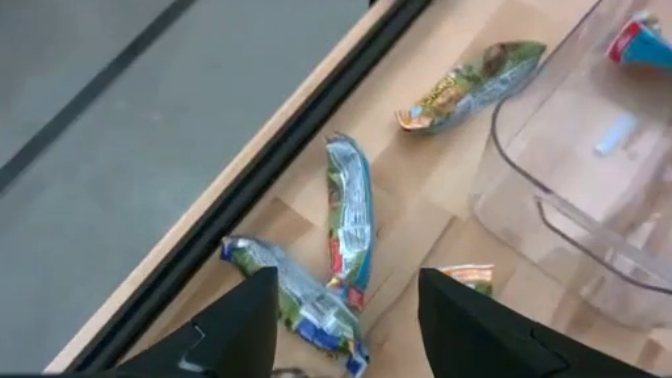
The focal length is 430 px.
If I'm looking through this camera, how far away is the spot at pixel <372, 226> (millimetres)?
300
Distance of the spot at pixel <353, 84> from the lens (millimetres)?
369
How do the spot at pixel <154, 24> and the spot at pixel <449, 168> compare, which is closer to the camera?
spot at pixel <449, 168>
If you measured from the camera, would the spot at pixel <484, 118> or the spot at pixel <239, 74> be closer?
spot at pixel <484, 118>
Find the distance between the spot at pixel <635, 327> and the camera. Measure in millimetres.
286
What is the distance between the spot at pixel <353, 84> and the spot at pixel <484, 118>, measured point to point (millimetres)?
111
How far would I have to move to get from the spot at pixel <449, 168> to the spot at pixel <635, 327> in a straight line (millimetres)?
162
